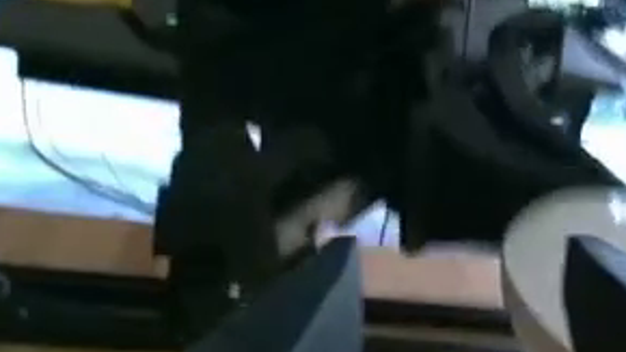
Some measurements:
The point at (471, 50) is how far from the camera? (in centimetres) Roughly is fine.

26

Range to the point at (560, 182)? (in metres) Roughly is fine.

0.21

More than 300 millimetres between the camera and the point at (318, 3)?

No

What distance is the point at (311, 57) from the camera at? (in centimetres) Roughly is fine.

26

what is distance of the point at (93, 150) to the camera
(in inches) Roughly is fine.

93

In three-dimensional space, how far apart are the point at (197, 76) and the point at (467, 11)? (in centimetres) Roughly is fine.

11

